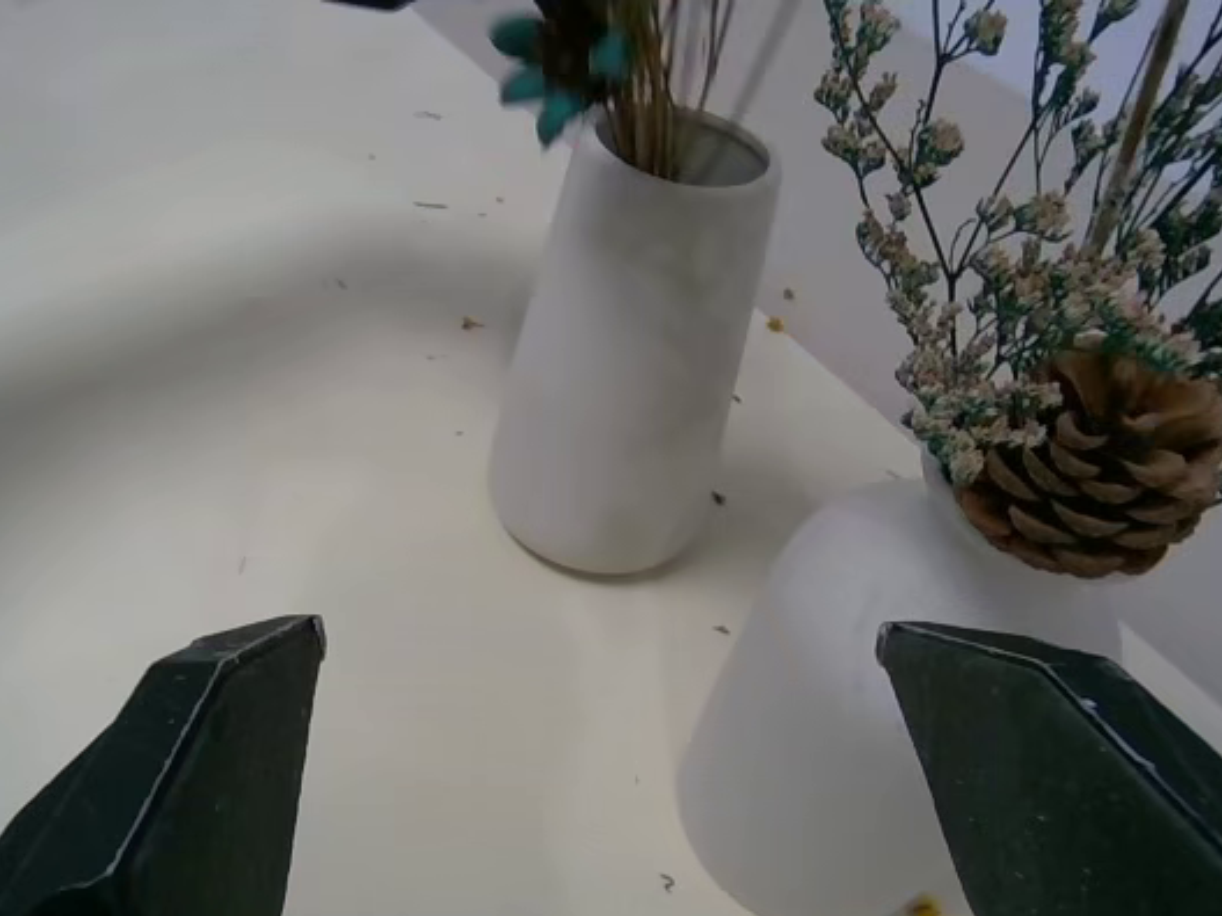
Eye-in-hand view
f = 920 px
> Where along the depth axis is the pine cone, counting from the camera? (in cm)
About 14.3 centimetres.
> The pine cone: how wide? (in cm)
About 3.6 centimetres.
